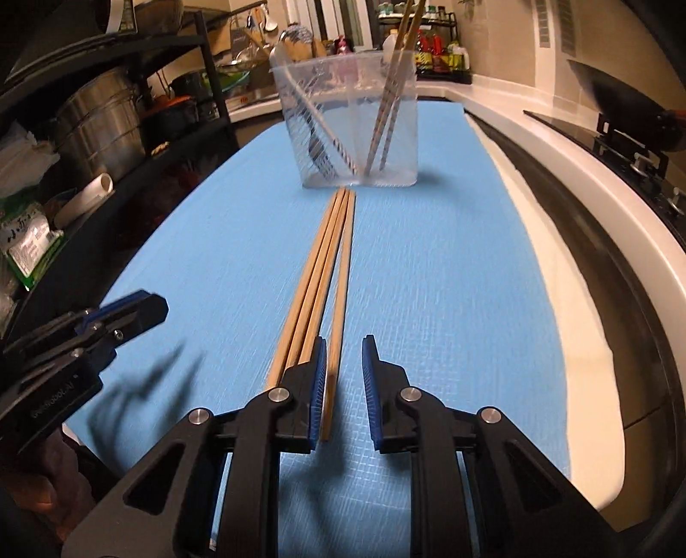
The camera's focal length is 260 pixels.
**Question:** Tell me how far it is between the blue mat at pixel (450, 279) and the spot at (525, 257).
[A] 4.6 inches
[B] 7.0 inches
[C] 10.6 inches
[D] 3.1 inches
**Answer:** D

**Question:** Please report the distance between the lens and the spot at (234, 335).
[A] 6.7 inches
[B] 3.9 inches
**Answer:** A

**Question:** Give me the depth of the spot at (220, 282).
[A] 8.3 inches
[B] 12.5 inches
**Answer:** A

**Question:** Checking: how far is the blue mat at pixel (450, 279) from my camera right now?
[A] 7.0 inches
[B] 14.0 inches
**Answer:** A

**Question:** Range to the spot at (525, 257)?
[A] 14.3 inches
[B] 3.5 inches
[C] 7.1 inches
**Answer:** C

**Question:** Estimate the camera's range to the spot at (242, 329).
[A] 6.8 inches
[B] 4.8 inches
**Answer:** A

